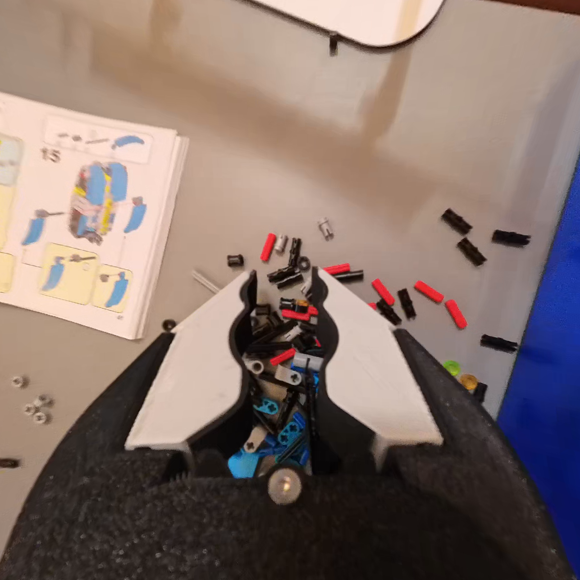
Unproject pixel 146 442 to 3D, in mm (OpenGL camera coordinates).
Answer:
(-31, -33, -61)

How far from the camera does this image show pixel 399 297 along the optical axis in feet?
0.52

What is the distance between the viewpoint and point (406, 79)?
6.46 inches

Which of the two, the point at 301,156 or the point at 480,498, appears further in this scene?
the point at 301,156

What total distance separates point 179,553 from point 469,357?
0.528ft

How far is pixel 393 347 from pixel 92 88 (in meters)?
0.24

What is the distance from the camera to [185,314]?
0.18 m

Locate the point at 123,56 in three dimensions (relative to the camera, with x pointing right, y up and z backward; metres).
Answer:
(-0.104, 0.145, -0.186)

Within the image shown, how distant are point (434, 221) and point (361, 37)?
10.8cm

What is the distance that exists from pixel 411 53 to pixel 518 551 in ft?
0.69

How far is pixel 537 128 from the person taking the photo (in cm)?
15.4

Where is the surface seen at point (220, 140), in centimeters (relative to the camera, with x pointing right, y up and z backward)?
(-4.1, 8.9, -17.7)

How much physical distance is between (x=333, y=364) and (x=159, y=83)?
0.20m

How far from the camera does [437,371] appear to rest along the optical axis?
0.08 meters

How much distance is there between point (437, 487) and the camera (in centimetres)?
5.3

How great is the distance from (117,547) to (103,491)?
0.01 metres

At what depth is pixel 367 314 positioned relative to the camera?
10.1 centimetres

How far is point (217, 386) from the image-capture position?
0.243ft

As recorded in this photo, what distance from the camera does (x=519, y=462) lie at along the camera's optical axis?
5.8 centimetres
